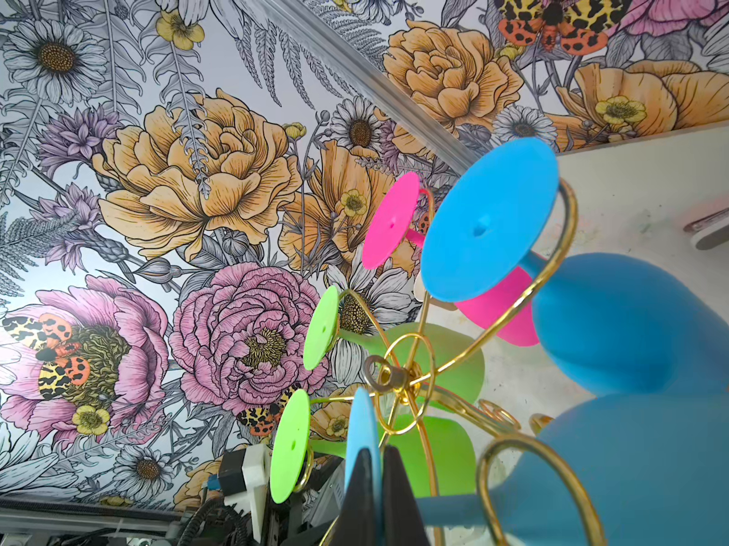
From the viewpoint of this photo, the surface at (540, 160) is 11.7 cm away.
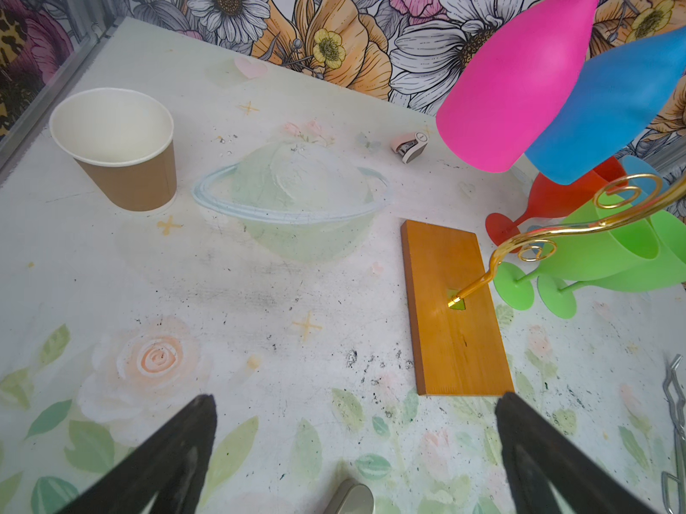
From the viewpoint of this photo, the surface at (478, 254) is 41.6 cm away.
